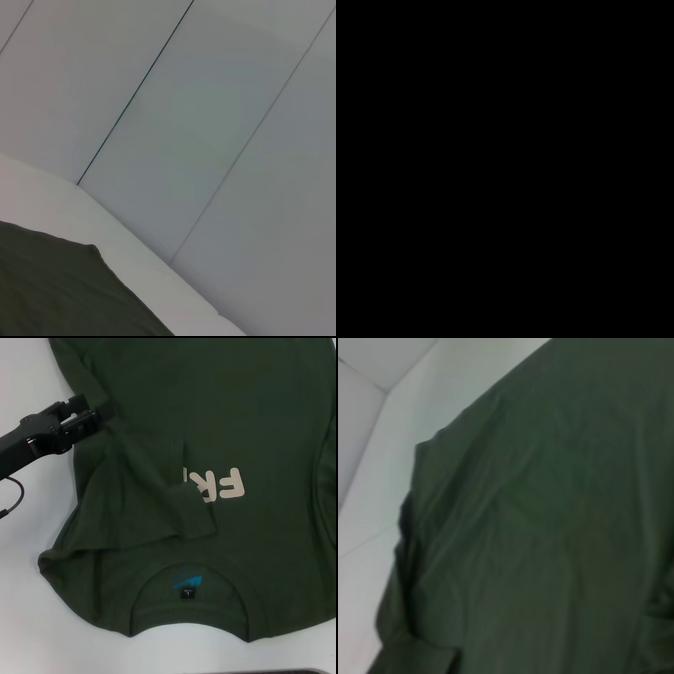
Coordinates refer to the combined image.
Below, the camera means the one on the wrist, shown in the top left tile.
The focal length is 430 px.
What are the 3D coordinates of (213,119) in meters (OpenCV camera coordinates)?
(0.118, -0.124, 1.099)

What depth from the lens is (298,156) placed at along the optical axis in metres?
0.955

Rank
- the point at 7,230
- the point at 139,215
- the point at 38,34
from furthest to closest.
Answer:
the point at 139,215 > the point at 38,34 > the point at 7,230

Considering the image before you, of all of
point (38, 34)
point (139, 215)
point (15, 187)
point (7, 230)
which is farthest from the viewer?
point (139, 215)

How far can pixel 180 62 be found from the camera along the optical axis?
1.209 meters

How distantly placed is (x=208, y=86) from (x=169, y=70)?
145 millimetres

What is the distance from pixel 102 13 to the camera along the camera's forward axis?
1078mm

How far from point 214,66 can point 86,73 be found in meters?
0.339

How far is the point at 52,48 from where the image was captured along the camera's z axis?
1.026 meters

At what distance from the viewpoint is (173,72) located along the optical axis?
121.0 cm

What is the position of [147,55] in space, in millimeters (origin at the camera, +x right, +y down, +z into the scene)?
(-59, -324, 1229)

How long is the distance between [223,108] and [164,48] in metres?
0.297

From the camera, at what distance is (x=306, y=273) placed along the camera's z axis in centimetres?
87.1

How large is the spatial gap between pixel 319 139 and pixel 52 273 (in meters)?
0.653

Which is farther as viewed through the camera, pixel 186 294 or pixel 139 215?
pixel 139 215

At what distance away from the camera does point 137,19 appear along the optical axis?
1154 mm

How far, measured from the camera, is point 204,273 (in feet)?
3.240

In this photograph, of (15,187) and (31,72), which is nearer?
(15,187)

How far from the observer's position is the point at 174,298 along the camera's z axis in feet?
2.602

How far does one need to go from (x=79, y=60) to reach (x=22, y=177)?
339 mm

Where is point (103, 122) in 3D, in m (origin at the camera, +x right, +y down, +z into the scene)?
(-0.185, -0.131, 1.233)

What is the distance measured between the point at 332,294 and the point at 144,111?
68.2 centimetres

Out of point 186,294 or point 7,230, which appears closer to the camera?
point 7,230
